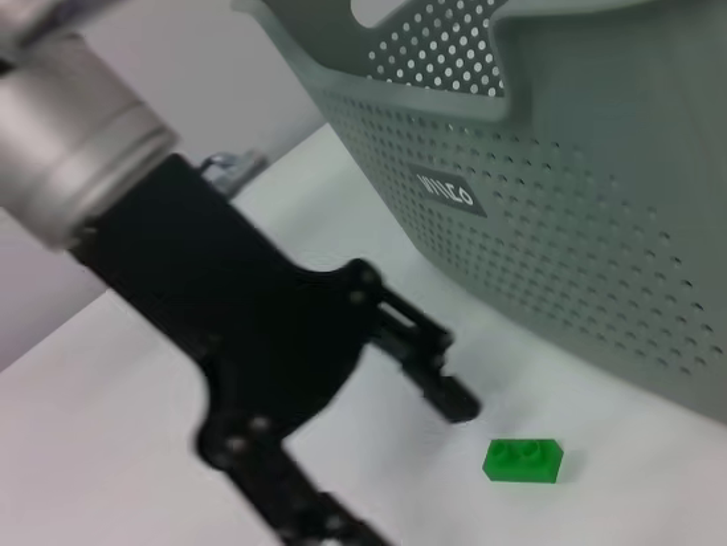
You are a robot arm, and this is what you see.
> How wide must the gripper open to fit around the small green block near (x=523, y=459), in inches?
0.7 inches
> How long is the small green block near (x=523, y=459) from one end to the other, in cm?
3.3 centimeters
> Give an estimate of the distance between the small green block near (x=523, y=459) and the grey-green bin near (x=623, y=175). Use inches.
6.1 inches
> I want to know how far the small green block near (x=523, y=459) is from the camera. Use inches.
13.3 inches
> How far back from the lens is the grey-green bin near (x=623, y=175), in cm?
23.2 centimeters
